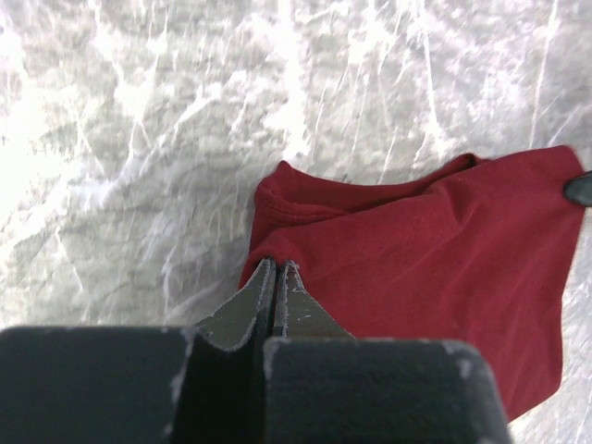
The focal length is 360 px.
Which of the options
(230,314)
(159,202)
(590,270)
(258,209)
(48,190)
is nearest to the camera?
(230,314)

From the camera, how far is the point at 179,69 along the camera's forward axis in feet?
0.546

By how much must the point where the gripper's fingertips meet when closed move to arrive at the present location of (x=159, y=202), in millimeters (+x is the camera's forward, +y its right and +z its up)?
(18, -57, 28)

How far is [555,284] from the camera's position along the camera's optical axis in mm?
305

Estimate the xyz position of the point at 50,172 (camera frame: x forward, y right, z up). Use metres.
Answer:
(0.145, -0.099, 0.021)

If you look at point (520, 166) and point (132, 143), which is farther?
point (520, 166)

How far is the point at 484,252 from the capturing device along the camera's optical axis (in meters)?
0.261

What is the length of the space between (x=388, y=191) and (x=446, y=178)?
4.7 centimetres

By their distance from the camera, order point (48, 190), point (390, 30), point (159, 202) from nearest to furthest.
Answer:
point (48, 190) < point (159, 202) < point (390, 30)

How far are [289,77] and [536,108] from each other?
0.252 m

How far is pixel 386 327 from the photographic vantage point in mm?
233

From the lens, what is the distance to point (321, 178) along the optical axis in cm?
20.7

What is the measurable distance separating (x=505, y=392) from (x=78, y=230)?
34.6cm

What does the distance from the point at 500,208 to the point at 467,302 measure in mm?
72

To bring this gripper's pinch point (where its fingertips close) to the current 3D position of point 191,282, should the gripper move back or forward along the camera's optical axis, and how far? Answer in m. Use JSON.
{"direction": "forward", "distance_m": 0.029}

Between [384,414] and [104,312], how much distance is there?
0.161 meters

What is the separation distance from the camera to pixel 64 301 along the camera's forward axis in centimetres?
15.2

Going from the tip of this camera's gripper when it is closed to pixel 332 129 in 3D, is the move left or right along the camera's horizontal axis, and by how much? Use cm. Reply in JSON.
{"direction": "right", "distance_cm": 2.8}

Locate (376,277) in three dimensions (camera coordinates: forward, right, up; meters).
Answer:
(0.218, 0.049, -0.032)

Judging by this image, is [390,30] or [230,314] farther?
[390,30]

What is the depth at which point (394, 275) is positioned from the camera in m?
0.224

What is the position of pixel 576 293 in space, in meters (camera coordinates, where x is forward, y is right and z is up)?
(0.390, 0.307, -0.076)

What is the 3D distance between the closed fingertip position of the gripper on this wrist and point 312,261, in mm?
41

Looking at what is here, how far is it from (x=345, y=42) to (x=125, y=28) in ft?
0.391

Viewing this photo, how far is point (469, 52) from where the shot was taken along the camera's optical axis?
0.266 metres

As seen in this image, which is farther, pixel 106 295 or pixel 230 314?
pixel 106 295

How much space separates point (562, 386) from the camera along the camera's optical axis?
39.1 cm
